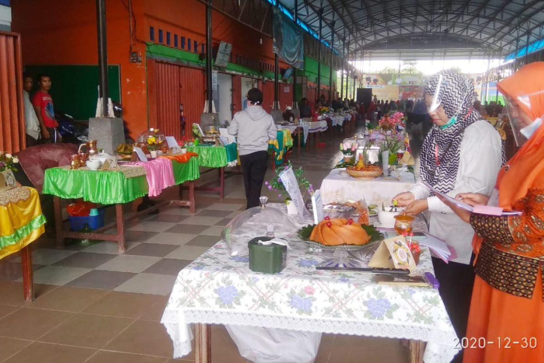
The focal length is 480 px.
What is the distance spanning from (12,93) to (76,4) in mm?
4050

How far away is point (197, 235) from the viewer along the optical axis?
460 cm

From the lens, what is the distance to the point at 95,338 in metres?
2.56

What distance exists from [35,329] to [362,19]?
82.5ft

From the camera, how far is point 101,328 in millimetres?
2670

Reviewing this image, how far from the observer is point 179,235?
460cm

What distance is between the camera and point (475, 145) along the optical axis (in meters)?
1.97

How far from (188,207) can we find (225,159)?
0.76 metres

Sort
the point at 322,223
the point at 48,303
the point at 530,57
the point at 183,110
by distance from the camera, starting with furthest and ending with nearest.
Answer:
the point at 530,57 → the point at 183,110 → the point at 48,303 → the point at 322,223

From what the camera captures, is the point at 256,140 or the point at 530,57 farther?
the point at 530,57

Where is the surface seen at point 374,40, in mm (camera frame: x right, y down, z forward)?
(6800, -9393, 31812)

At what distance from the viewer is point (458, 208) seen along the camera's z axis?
5.46ft

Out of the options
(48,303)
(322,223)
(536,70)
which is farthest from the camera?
(48,303)

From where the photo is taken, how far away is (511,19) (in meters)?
24.1

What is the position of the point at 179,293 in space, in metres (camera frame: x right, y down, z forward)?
(-0.31, 0.38, 1.62)

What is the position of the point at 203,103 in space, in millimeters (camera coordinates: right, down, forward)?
(-1572, -1779, 10945)

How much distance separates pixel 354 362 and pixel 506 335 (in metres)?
0.94

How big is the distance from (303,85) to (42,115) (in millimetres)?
13866

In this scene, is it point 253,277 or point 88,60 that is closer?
point 253,277

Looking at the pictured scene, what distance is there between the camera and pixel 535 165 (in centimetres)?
138

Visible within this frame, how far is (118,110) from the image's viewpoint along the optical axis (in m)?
8.06

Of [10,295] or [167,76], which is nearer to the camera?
[10,295]

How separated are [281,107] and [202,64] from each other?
8.20 m
